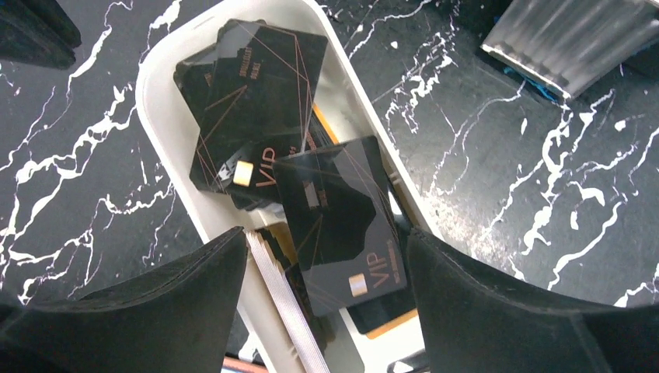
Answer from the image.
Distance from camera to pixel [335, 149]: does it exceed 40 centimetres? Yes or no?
no
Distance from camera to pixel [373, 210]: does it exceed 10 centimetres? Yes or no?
yes
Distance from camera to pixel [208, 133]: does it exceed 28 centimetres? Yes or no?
no
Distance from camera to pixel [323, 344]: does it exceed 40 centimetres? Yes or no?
no
